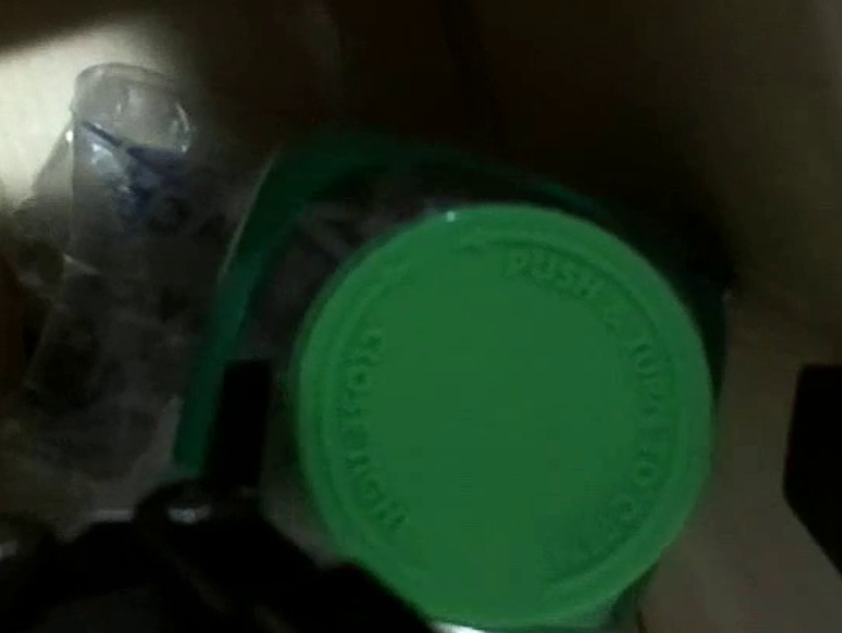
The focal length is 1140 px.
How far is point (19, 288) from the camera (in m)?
0.346
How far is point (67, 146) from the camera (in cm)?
33.3
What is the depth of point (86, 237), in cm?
32.9
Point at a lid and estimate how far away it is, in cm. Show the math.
Position in the image: (501, 352)
Endpoints: (502, 206), (502, 629)
Apparent size = 629 - 206 = 423 px
Actual size ≈ 5.6 cm
Depth = focal length · actual size / apparent size = 1140 · 5.6 / 423 = 15.1 cm
